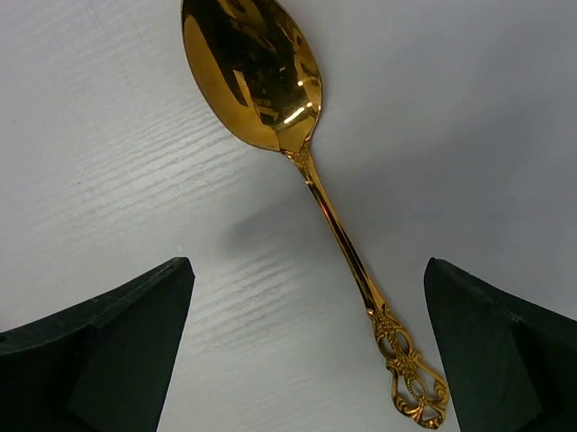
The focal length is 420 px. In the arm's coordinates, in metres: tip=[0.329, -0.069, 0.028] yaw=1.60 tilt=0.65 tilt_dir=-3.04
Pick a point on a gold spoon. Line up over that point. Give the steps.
Gold spoon: pixel (254, 69)
Where the gripper would land: (310, 244)
Error right in the picture ≈ -0.018 m
Error up in the picture ≈ 0.070 m
Picture right, in the arm's axes = (cos(yaw), sin(yaw)) = (cos(1.60), sin(1.60)) = (-0.029, 1.000)
Picture up, in the arm's axes = (-sin(yaw), cos(yaw)) = (-1.000, -0.029)
Move = error right * picture right + error up * picture up = -0.018 * (-0.029, 1.000) + 0.070 * (-1.000, -0.029) = (-0.069, -0.020) m
New position = tip + move = (0.329, -0.069) + (-0.069, -0.020) = (0.260, -0.089) m
Length of the move = sqrt((-0.069)^2 + (-0.020)^2) = 0.072 m
Lined up to begin with (within 0.02 m)? 0.072 >= 0.02, so no
